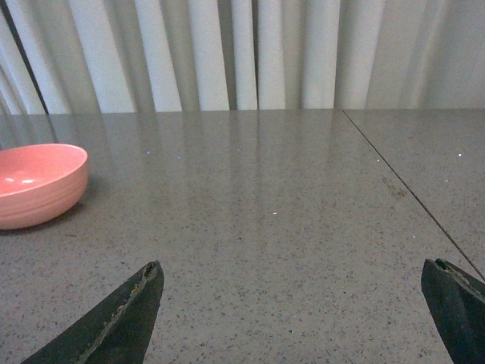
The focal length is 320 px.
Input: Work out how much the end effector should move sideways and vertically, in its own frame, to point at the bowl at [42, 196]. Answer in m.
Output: left by 0.206 meters, down by 0.076 meters
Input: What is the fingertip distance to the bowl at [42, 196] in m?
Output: around 0.281 meters
